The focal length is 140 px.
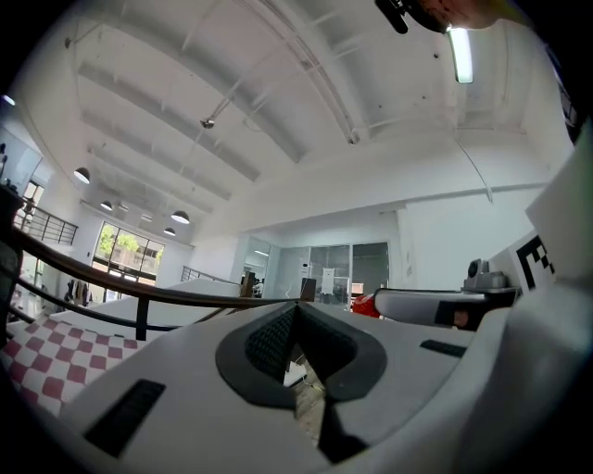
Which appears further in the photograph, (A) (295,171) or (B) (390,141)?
(A) (295,171)

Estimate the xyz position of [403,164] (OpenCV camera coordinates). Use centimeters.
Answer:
(133.5, -89.6, 136.5)

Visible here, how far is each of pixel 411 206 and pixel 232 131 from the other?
3203 millimetres

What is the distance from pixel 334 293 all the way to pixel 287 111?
12.642 ft

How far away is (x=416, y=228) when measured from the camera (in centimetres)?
117.8

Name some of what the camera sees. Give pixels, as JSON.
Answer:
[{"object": "strawberry", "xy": [367, 303]}]

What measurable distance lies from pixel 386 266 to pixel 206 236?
18.439 feet

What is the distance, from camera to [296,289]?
389.1 cm

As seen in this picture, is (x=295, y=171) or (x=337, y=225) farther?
(x=337, y=225)

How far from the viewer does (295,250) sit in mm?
4387

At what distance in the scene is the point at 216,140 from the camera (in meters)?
2.410

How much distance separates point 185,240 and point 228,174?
171.97 inches

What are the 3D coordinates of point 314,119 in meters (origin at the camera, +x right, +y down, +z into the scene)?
(0.305, -1.893, 1.867)

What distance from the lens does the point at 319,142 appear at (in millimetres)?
2264

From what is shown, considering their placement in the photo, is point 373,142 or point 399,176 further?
point 373,142

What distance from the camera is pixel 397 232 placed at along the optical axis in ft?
9.053

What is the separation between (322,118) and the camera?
5.999 feet

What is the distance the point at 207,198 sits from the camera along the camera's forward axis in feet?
14.244
